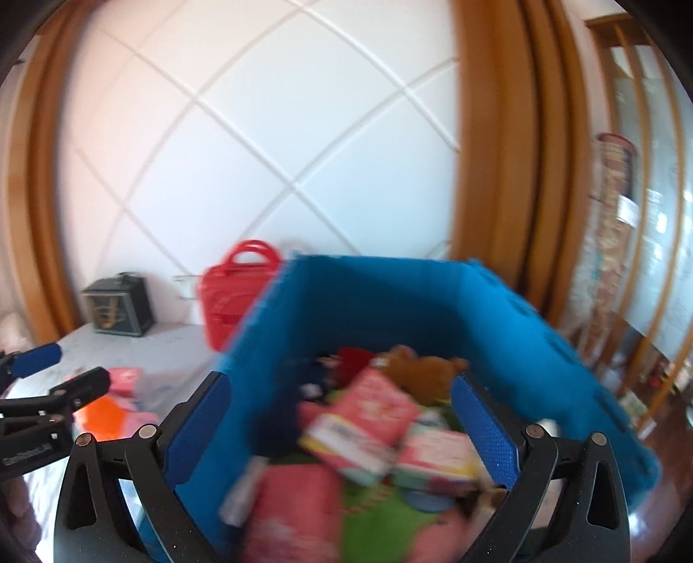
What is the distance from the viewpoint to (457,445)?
0.746 feet

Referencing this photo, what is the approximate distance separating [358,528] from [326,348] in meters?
0.40

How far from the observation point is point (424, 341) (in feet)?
1.76

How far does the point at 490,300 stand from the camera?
387 millimetres

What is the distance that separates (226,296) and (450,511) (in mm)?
531

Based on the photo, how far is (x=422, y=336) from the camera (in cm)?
53.3

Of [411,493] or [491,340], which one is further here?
[491,340]

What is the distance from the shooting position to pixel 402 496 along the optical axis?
214mm

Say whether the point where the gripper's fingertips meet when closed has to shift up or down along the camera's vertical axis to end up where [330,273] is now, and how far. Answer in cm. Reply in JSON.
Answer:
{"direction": "up", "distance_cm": 8.5}

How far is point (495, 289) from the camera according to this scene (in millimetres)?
375

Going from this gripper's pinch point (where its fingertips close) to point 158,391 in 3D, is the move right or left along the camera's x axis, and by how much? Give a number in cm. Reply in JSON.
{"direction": "left", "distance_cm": 41.4}

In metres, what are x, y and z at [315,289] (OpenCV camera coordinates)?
(-0.051, -0.018, 0.521)

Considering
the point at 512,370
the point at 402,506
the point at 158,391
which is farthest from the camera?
the point at 158,391

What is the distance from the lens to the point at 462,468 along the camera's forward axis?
0.20 m

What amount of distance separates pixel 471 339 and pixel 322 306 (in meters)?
0.29

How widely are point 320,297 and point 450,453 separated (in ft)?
1.24

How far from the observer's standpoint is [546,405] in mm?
224

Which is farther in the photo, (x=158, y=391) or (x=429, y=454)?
(x=158, y=391)

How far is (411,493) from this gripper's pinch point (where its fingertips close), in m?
0.20

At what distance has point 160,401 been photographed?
445 mm

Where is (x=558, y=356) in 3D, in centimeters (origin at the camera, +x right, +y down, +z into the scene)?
(24.5, 6.6, 22.3)

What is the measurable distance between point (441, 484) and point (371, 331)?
36.0 cm

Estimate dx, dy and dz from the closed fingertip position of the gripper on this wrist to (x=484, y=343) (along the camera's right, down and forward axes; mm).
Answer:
(235, 38, 265)

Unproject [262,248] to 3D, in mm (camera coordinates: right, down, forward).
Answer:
(-167, -104, 534)

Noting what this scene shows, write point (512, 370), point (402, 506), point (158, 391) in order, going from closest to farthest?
point (402, 506), point (512, 370), point (158, 391)

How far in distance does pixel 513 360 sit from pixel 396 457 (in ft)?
0.71

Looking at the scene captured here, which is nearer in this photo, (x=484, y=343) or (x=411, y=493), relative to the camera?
(x=411, y=493)
